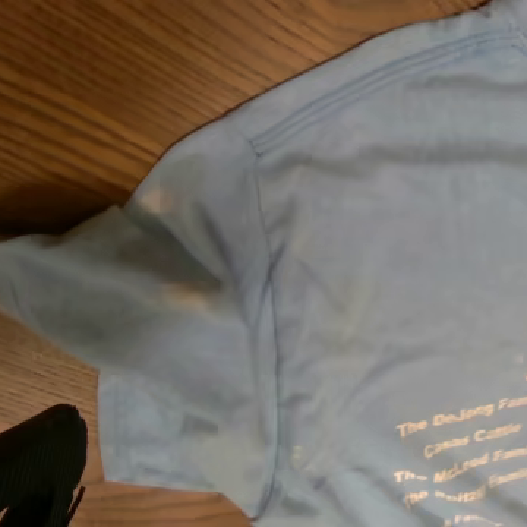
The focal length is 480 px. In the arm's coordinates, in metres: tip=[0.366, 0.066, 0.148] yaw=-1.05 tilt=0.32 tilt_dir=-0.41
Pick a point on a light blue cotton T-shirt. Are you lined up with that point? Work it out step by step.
Light blue cotton T-shirt: pixel (447, 251)
Spot straight below the gripper: (232, 250)
Offset right in the picture ≈ 0.121 m
Offset up in the picture ≈ -0.006 m
Picture right, in the arm's axes = (cos(yaw), sin(yaw)) = (cos(-1.05), sin(-1.05)) = (0.498, -0.867)
Picture up, in the arm's axes = (-sin(yaw), cos(yaw)) = (0.867, 0.498)
Move = offset right × picture right + offset up × picture up = 0.121 × (0.498, -0.867) + (-0.006) × (0.867, 0.498) = (0.055, -0.108) m
Goal = tip + move = (0.366, 0.066) + (0.055, -0.108) = (0.421, -0.042) m
Length of the move = √(0.055² + (-0.108)²) = 0.121 m
Lined up (within 0.02 m)? 0.121 ≥ 0.02, so no
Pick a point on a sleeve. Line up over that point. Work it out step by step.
Sleeve: pixel (141, 290)
Spot straight below the gripper: (232, 250)
Offset right in the picture ≈ -0.046 m
Offset up in the picture ≈ -0.018 m
Picture right, in the arm's axes = (cos(yaw), sin(yaw)) = (cos(-1.05), sin(-1.05)) = (0.498, -0.867)
Picture up, in the arm's axes = (-sin(yaw), cos(yaw)) = (0.867, 0.498)
Move = offset right × picture right + offset up × picture up = -0.046 × (0.498, -0.867) + (-0.018) × (0.867, 0.498) = (-0.039, 0.031) m
Goal = tip + move = (0.366, 0.066) + (-0.039, 0.031) = (0.327, 0.097) m
Length of the move = √((-0.039)² + 0.031²) = 0.050 m
Lined up before moving (within 0.02 m)? 0.050 ≥ 0.02, so no
